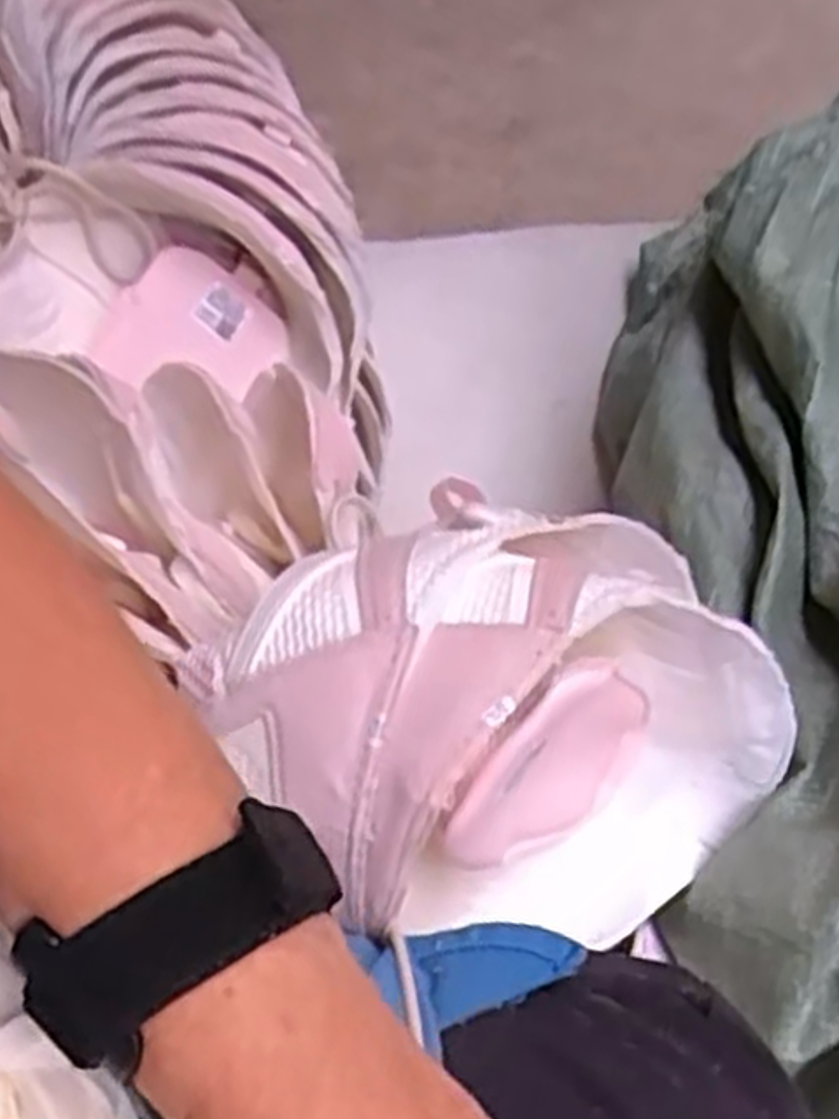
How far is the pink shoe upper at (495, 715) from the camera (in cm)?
45.7
